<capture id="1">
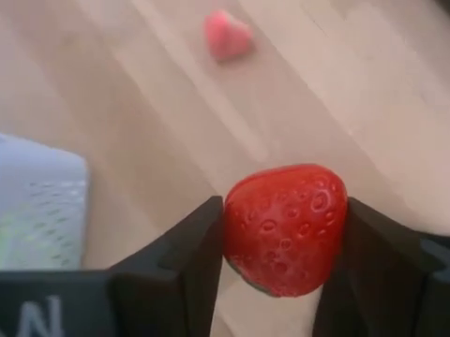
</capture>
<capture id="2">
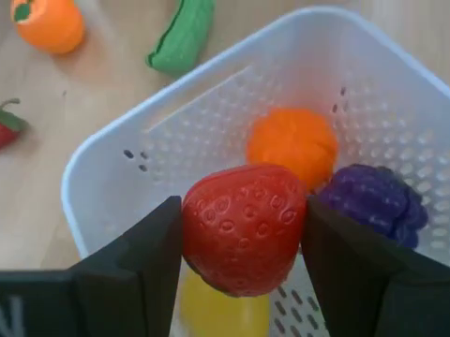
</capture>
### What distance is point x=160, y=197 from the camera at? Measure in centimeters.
19.8

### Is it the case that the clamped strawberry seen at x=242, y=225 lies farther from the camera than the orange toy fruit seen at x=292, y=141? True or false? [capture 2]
False

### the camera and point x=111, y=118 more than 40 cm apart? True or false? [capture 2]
False

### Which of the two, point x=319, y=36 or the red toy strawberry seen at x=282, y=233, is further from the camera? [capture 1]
point x=319, y=36

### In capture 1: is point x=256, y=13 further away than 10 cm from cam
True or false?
True

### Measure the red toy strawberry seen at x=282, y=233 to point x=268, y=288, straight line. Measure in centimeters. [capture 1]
2.0

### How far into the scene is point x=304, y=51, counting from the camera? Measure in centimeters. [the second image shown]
15.1

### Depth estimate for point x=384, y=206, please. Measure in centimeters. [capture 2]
14.0

